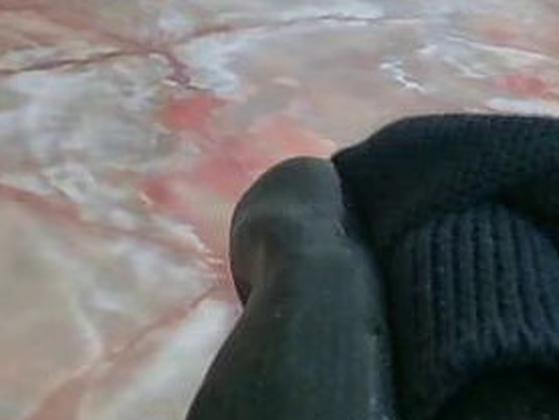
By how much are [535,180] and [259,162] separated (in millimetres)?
380

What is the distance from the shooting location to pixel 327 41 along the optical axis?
2.131 feet

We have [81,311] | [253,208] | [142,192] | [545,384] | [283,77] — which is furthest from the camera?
[283,77]

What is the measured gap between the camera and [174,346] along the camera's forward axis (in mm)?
319

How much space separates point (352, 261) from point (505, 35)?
0.671 metres

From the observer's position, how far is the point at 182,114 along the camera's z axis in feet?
1.665

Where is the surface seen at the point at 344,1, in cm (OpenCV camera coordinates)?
(6.1, -19.6, 75.5)

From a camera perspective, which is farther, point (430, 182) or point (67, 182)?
point (67, 182)

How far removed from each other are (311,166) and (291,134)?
1.286 feet

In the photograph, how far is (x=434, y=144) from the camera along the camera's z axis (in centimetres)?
8.4

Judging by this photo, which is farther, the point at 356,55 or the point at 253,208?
the point at 356,55

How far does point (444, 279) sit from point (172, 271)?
29.9cm

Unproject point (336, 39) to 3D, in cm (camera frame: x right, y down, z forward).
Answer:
(4.6, -13.7, 65.1)

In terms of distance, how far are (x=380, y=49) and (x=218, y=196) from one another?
0.274 meters

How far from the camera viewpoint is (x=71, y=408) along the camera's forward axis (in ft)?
0.947

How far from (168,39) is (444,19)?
0.259 m

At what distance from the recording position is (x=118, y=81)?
54.6 cm

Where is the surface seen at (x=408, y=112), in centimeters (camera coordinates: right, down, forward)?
(8.6, -6.5, 53.5)

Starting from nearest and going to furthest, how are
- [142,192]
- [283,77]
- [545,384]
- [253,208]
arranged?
[545,384]
[253,208]
[142,192]
[283,77]

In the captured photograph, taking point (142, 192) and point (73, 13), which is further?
point (73, 13)

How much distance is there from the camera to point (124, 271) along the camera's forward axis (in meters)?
0.359

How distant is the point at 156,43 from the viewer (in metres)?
0.620

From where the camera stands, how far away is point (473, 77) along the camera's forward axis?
598 mm
